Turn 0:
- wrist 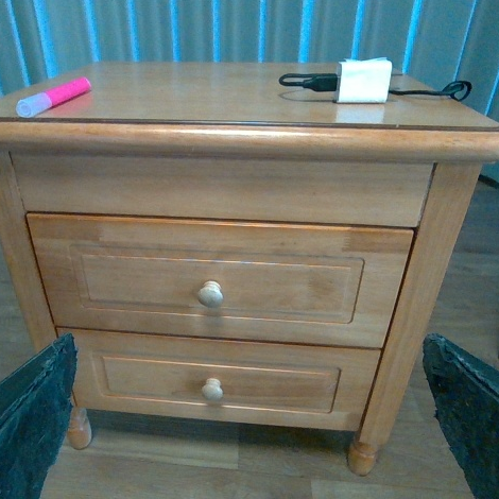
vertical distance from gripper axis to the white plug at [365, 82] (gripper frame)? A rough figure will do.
up by 0.01 meters
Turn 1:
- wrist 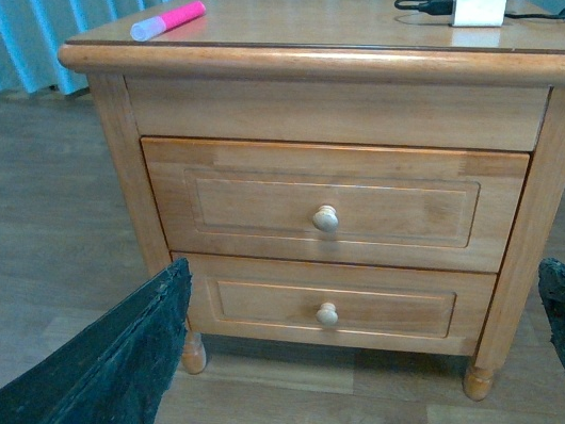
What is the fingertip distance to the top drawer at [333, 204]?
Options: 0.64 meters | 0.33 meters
0.33 meters
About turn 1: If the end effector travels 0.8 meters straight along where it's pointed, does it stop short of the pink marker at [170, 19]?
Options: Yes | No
No
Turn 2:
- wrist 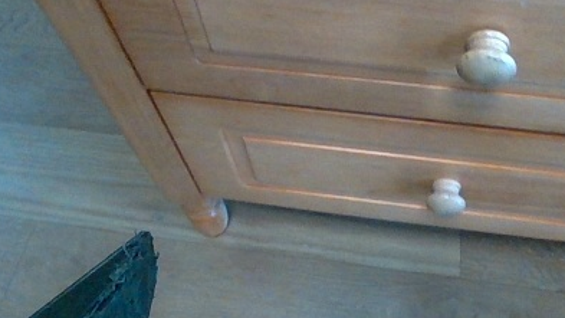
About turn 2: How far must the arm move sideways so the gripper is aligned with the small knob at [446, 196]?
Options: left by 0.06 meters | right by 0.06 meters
right by 0.06 meters
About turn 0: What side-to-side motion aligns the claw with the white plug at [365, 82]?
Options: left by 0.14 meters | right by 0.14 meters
right by 0.14 meters
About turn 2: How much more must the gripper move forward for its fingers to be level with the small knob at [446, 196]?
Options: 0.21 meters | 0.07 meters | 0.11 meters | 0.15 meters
0.21 meters
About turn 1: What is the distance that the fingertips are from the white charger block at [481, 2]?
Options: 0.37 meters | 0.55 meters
0.37 meters
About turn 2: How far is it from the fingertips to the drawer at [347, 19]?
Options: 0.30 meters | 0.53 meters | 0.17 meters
0.17 meters
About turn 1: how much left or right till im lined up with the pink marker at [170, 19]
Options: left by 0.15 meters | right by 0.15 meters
left by 0.15 meters
